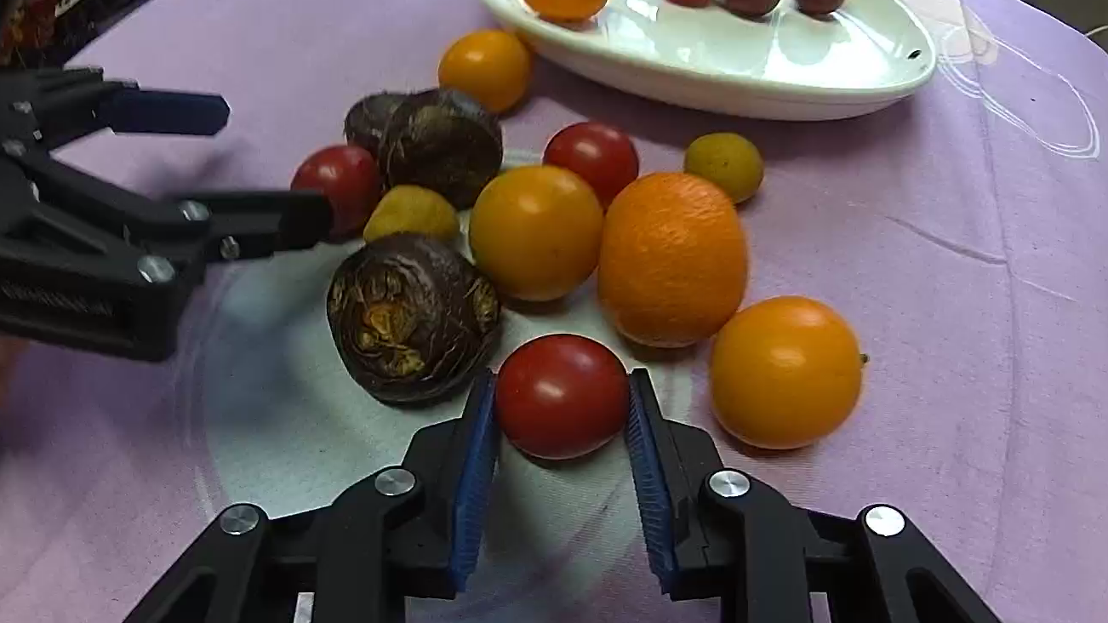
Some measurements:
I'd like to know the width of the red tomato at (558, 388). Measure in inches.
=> approximately 1.1 inches
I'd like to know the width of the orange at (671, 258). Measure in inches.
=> approximately 1.4 inches
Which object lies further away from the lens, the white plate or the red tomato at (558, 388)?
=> the white plate
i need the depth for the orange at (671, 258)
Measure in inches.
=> approximately 4.7 inches
